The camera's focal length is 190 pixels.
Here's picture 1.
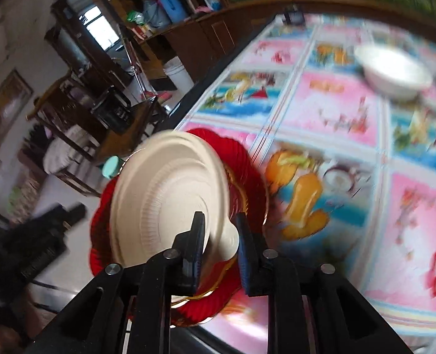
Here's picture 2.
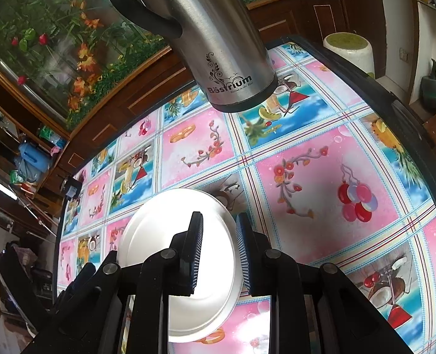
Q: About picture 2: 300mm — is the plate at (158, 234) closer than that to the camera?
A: Yes.
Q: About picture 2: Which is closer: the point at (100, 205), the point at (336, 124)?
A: The point at (336, 124).
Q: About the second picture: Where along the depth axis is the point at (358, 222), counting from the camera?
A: 139mm or so.
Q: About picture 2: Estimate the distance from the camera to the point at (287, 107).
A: The depth is 241mm.
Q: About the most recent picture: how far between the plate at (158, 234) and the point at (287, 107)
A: About 234mm apart.
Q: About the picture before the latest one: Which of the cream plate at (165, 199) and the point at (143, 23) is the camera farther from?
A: The point at (143, 23) is the more distant one.
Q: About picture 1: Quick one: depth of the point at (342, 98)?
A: Its depth is about 202mm.
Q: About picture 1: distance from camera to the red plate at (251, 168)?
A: The camera is 156mm from the red plate at (251, 168).
